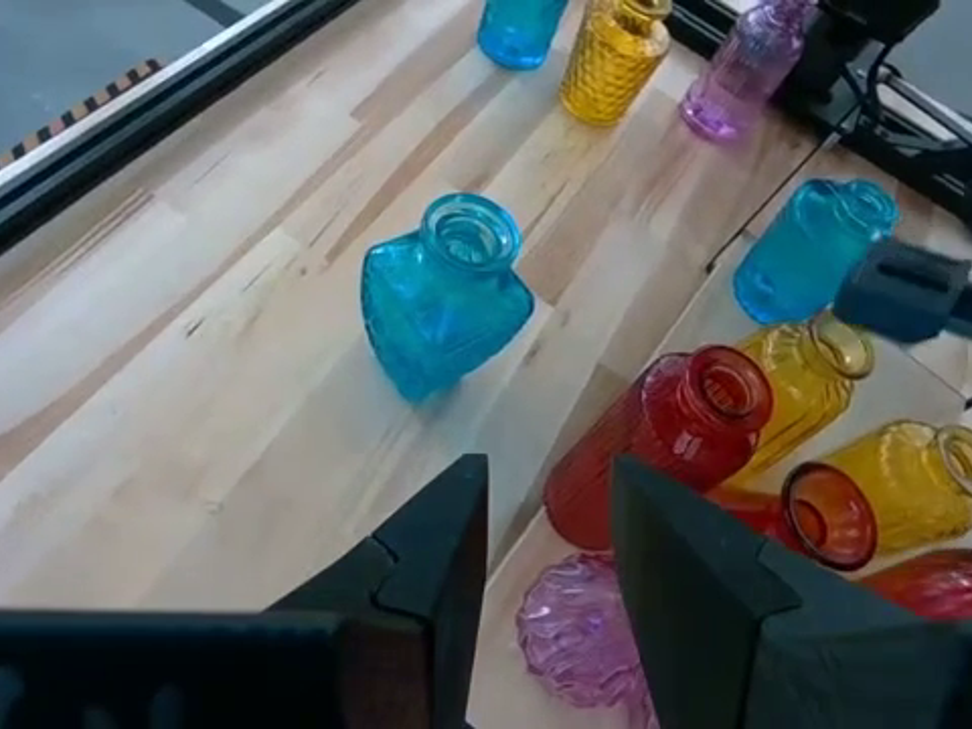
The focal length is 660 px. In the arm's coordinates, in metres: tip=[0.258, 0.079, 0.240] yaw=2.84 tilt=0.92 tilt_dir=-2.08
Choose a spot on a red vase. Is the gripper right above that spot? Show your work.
Red vase: at (685, 418)
Where the gripper would land: (385, 670)
Gap right in the picture ≈ 0.083 m
Gap up in the picture ≈ 0.069 m
Picture right, in the arm's axes = (cos(yaw), sin(yaw)) = (cos(2.84), sin(2.84)) = (-0.955, 0.297)
Picture up, in the arm's axes = (-sin(yaw), cos(yaw)) = (-0.297, -0.955)
Move = gap right × picture right + gap up × picture up = 0.083 × (-0.955, 0.297) + 0.069 × (-0.297, -0.955) = (-0.100, -0.041) m
New position = tip + move = (0.258, 0.079) + (-0.100, -0.041) = (0.158, 0.038) m
Length of the move = √((-0.100)² + (-0.041)²) = 0.108 m
Lined up (within 0.02 m)? 0.108 ≥ 0.02, so no
